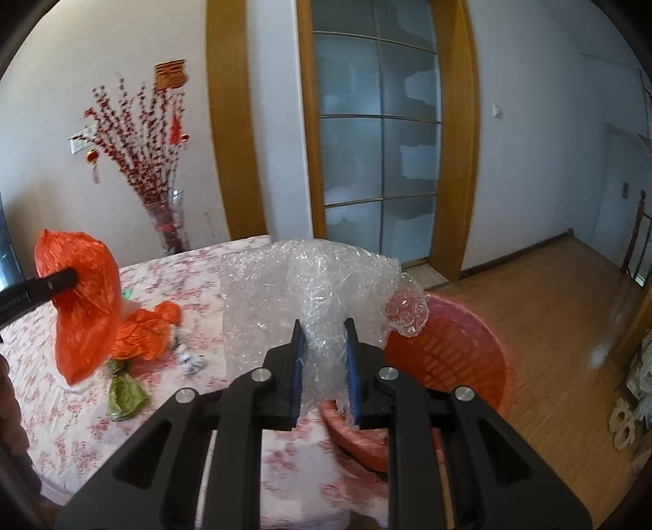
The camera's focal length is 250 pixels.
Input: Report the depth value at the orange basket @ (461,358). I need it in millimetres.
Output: 367 millimetres.
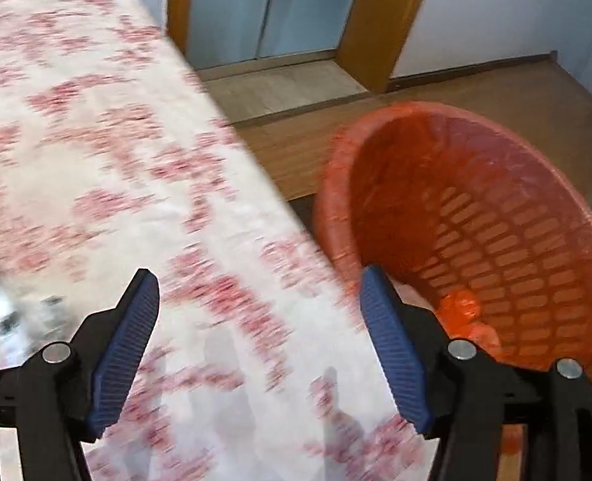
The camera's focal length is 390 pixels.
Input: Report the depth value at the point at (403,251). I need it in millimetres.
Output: 452 millimetres.
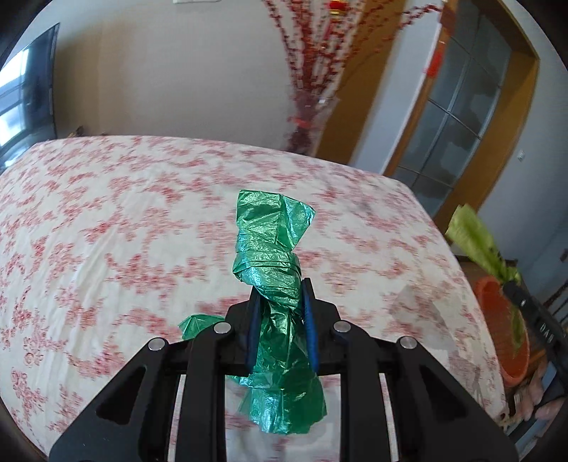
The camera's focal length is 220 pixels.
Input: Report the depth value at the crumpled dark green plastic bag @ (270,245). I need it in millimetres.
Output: 114 millimetres.
